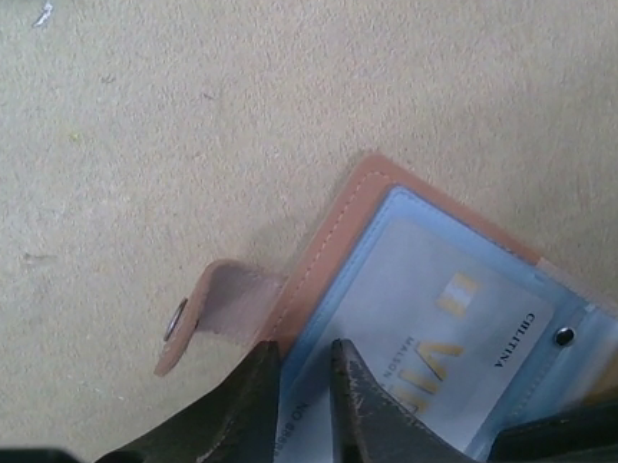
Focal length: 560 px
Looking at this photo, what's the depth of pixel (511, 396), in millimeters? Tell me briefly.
Pixel (511, 396) sits 157 mm from the camera.
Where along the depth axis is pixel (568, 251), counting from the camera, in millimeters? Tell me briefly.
The range from the camera to pixel (568, 251) is 157 mm.
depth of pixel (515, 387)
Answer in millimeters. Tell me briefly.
Pixel (515, 387) appears at a camera distance of 157 mm.
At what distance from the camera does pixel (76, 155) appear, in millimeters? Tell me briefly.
The camera is separated from pixel (76, 155) by 145 mm.
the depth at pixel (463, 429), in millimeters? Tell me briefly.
Pixel (463, 429) lies at roughly 157 mm from the camera.
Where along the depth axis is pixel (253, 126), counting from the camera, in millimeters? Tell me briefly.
From the viewpoint of this photo, pixel (253, 126) is 146 mm away.
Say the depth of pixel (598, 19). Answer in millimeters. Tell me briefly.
The camera is separated from pixel (598, 19) by 148 mm.
